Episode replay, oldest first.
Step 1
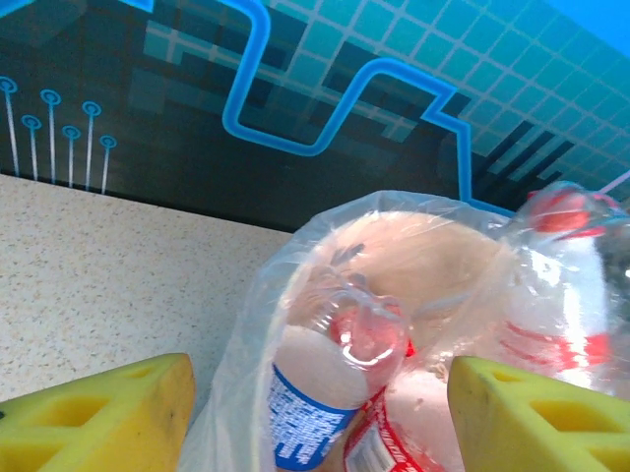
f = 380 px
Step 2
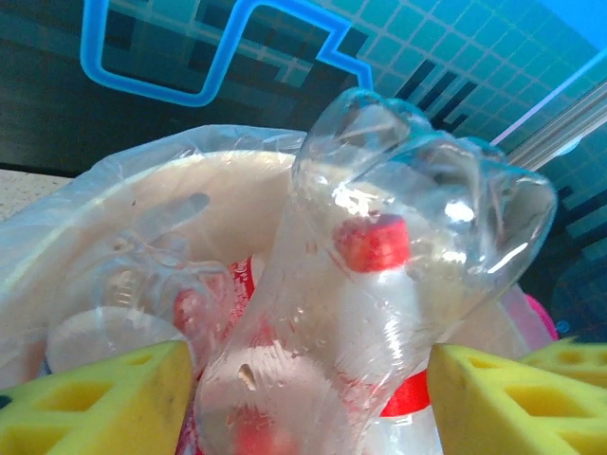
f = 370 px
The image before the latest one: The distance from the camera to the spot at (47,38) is 13.4 inches.
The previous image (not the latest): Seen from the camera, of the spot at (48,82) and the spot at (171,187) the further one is the spot at (171,187).
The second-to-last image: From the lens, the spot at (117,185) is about 19.0 inches away.
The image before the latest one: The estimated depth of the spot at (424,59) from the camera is 15.8 inches.
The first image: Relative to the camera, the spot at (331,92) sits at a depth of 16.5 inches.
